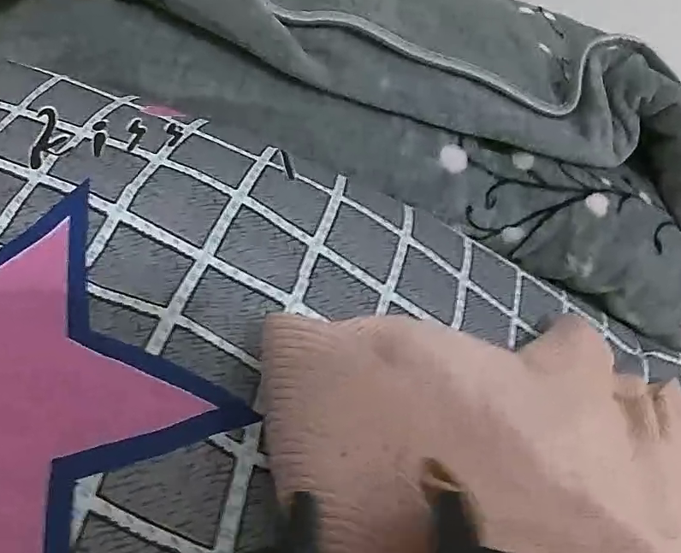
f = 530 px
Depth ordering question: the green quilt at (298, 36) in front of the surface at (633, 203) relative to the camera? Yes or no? Yes
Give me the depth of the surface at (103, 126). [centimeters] 23.4 cm
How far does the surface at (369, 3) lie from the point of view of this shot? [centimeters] 33.2 cm
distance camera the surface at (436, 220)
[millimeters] 311 mm
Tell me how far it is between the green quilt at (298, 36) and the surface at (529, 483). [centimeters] 27.5 cm
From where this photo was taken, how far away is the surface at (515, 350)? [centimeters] 28.3 cm
